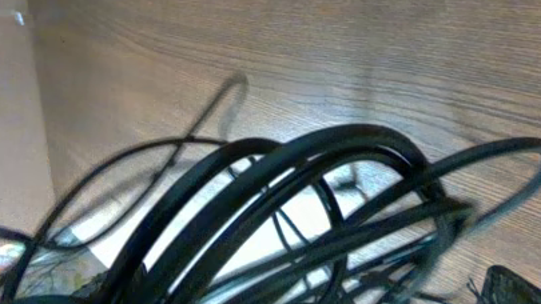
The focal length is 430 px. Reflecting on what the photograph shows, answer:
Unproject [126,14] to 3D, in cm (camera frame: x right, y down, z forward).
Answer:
(-15.7, -15.3, 48.9)

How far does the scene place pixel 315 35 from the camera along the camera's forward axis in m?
0.302

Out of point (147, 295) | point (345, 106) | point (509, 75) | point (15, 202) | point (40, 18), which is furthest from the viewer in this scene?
point (15, 202)

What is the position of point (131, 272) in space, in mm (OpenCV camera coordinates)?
(-27, 23, 90)

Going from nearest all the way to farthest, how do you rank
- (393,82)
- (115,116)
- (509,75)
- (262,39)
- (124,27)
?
(509,75) < (393,82) < (262,39) < (124,27) < (115,116)

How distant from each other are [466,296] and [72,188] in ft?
2.168

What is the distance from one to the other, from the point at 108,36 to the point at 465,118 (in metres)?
0.441

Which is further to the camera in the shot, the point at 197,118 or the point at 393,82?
the point at 197,118

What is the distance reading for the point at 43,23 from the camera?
0.678 meters

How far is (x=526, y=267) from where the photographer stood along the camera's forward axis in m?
0.233

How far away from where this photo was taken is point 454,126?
243 millimetres

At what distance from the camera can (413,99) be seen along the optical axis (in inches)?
10.18

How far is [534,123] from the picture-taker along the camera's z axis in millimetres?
210

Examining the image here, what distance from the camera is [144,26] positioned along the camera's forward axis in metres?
0.467

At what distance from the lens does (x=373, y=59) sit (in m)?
0.273

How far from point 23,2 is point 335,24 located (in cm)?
63.5

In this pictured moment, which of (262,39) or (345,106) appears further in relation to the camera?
(262,39)

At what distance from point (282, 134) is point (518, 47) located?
19.2 cm

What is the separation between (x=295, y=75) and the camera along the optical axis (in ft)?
1.071

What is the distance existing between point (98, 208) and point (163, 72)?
0.322 m

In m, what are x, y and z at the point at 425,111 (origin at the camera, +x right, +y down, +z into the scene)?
(0.095, -0.025, 0.254)

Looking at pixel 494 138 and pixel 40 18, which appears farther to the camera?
pixel 40 18
